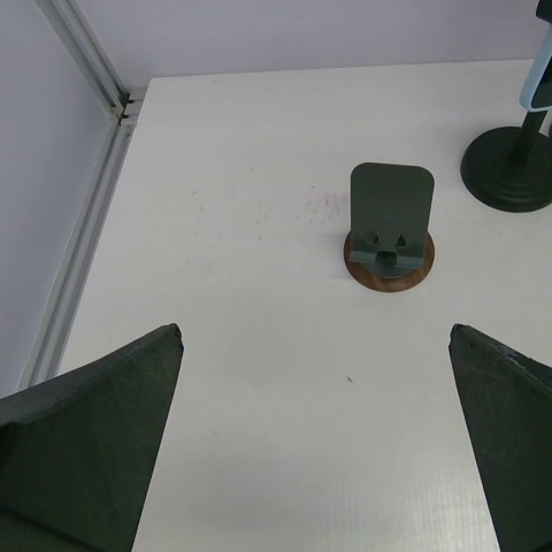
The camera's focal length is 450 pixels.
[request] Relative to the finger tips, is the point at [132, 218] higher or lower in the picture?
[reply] The point at [132, 218] is higher in the picture.
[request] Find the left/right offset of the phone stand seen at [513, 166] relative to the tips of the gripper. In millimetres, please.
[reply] Maybe 212 millimetres to the right.
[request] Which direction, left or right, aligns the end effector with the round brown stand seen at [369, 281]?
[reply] My answer: right.
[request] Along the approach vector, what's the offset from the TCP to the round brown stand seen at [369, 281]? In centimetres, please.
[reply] About 21.0 centimetres along the axis.
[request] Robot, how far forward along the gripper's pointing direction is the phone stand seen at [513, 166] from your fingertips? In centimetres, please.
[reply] Something like 32.8 centimetres.
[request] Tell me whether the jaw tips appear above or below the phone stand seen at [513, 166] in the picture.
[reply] In the picture, the jaw tips are below the phone stand seen at [513, 166].
